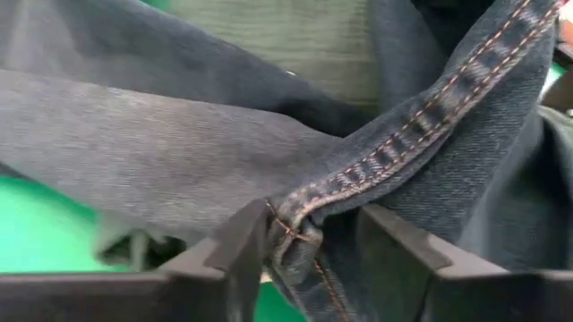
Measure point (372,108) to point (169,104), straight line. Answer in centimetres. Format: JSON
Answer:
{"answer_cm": 10.4}
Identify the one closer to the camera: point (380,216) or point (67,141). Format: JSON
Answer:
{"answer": "point (380,216)"}
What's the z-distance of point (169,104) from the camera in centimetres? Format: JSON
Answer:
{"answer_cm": 13.2}
